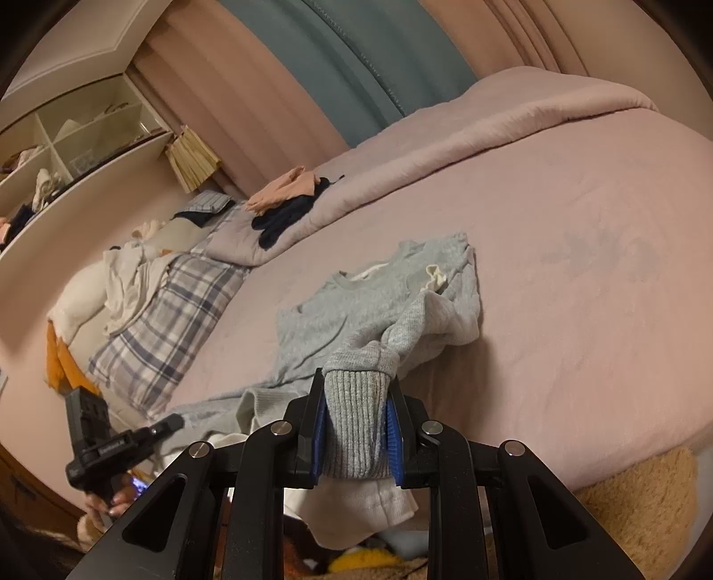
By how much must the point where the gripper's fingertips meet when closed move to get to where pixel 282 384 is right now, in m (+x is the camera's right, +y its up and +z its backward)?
(-0.106, -0.074, -0.240)

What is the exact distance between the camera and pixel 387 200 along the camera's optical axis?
69.4 centimetres

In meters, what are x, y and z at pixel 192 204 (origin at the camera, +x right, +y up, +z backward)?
(-0.924, 0.567, -1.283)

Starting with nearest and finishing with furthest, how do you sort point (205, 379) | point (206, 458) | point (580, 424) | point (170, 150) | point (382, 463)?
1. point (206, 458)
2. point (382, 463)
3. point (580, 424)
4. point (205, 379)
5. point (170, 150)

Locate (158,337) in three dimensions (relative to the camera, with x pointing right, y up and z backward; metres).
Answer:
(-0.649, -0.104, -0.734)

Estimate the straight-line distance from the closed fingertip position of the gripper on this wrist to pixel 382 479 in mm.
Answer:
48

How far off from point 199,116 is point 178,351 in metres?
1.460

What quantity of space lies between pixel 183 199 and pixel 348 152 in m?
1.090

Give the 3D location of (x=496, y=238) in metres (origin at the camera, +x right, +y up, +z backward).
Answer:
(0.195, 0.094, -0.346)

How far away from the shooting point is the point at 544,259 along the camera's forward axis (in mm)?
268

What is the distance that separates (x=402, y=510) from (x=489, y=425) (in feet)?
0.451

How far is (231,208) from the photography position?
134.6 centimetres

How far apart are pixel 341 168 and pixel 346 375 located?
45.38 inches

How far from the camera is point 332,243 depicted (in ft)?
2.350

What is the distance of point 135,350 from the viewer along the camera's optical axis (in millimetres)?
681

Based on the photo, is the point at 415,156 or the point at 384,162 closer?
the point at 415,156

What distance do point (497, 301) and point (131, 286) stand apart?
1149mm

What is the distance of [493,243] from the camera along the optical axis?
0.343 m

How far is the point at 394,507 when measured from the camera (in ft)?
0.296

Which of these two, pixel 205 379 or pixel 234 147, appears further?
pixel 234 147

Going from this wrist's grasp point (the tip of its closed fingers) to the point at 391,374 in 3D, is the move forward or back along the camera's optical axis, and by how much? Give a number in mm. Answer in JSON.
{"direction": "back", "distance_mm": 20}

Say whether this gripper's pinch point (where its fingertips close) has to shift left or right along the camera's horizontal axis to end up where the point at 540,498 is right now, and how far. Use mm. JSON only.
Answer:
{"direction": "right", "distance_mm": 49}

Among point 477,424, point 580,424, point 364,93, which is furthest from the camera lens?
point 364,93

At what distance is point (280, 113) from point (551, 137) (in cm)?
136.7

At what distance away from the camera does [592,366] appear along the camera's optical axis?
16.3 centimetres

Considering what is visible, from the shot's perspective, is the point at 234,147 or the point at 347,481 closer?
the point at 347,481

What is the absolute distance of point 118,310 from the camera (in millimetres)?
745
